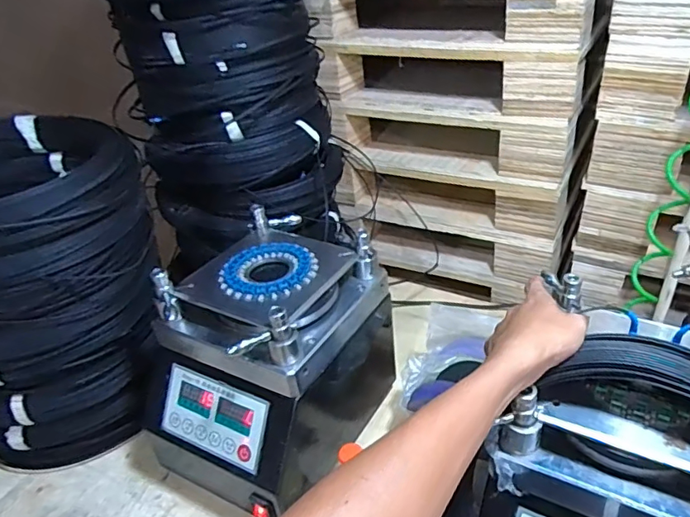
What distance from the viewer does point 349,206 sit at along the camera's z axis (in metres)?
1.20

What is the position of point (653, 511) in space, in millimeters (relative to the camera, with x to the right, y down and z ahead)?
(241, 198, 377)

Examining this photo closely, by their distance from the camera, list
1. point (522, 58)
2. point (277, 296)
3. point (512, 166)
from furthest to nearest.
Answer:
point (512, 166)
point (522, 58)
point (277, 296)

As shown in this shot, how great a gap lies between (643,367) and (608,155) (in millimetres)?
548

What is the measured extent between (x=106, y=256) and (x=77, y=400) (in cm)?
21.6

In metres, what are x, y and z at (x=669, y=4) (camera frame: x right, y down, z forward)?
(0.461, -0.362, 0.698)

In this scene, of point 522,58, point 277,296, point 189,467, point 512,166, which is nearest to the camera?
point 277,296

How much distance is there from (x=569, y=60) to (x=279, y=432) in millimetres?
708

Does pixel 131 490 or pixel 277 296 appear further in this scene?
pixel 131 490

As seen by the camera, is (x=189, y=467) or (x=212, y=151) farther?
(x=212, y=151)

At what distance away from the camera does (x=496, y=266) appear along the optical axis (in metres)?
1.08

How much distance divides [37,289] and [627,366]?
63.7 centimetres

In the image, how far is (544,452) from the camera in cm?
43.2

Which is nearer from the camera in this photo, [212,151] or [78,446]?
[78,446]

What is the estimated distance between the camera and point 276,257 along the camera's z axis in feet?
2.26

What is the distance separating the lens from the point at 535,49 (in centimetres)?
82.7

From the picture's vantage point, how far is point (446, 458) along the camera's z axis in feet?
1.03

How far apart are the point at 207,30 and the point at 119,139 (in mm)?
227

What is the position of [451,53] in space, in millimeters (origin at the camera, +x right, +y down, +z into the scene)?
(186, -354, 887)

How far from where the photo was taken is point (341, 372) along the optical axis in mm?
758

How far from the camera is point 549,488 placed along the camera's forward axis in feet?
1.75

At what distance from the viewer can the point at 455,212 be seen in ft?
3.61

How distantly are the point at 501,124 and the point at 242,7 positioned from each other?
469 millimetres
